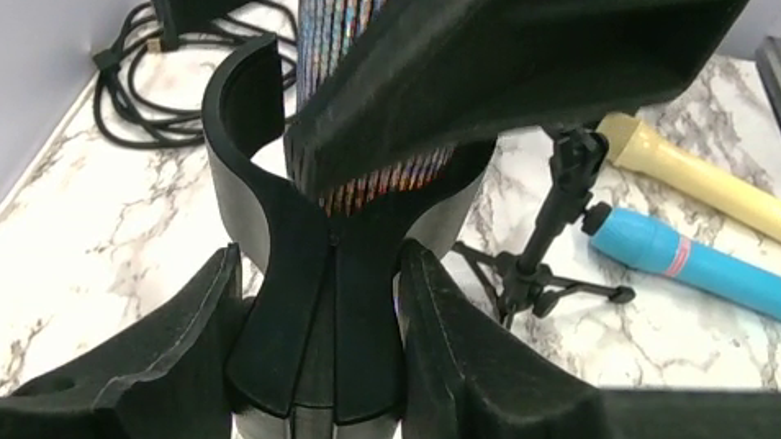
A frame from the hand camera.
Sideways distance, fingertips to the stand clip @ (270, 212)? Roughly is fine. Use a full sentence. The horizontal offset in the image from the tool tip to the stand clip @ (270, 212) is 1 centimetre to the left.
